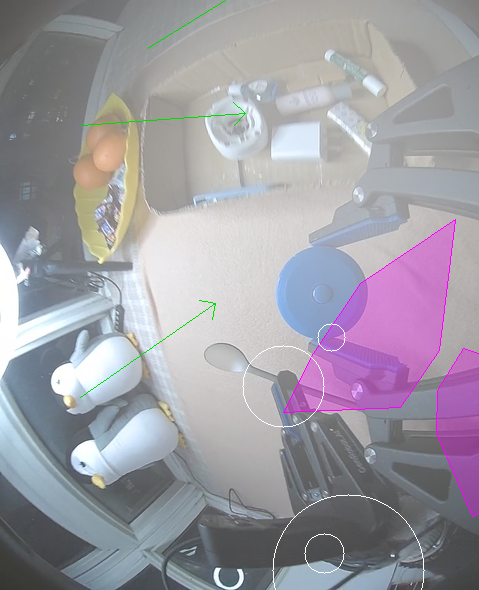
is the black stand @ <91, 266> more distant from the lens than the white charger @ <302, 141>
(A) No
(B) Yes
(B)
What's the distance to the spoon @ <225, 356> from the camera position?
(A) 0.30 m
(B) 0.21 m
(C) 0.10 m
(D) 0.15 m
(B)
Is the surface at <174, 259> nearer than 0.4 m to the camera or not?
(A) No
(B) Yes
(B)
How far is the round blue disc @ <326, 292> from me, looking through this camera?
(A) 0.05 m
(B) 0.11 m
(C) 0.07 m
(B)
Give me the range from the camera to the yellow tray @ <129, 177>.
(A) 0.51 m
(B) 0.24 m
(B)
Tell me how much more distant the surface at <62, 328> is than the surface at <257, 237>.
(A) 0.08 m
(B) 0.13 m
(A)
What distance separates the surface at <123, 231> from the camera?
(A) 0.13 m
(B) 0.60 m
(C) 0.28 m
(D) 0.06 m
(C)
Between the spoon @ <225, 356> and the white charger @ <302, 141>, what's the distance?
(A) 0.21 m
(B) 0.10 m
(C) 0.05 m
(A)
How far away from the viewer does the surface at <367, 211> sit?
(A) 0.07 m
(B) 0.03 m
(A)
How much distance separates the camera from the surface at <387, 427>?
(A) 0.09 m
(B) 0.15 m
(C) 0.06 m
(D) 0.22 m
(C)
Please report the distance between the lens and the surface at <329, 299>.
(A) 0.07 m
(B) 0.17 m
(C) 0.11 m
(C)
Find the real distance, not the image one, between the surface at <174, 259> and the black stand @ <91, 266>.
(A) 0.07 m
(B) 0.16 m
(B)
